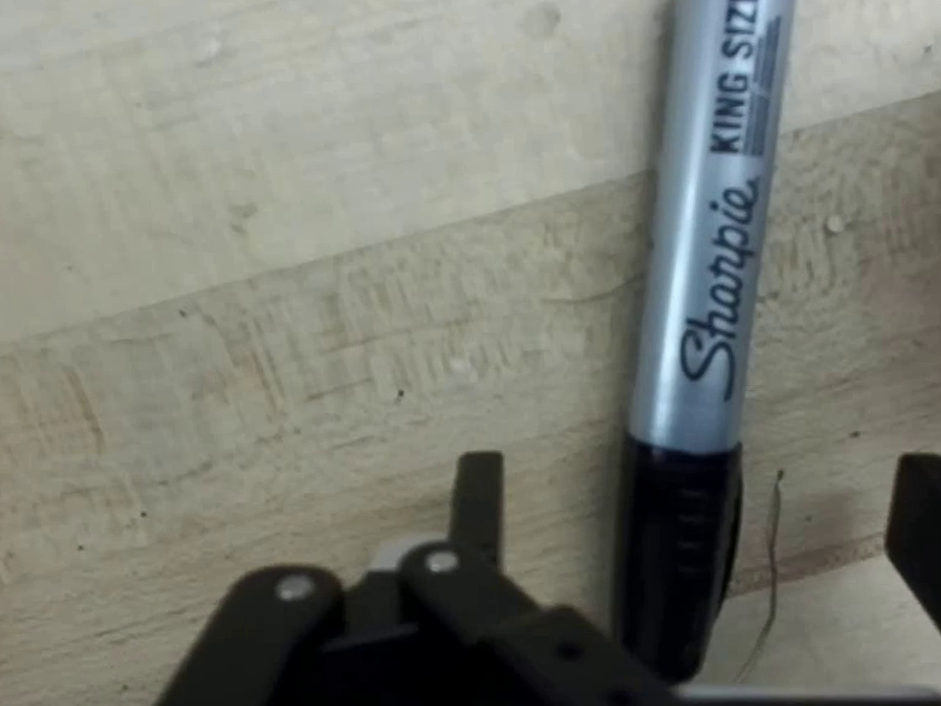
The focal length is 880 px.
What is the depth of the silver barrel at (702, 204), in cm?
15.9
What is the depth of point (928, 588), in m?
0.148
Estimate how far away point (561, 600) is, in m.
0.192
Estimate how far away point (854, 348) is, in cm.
18.4
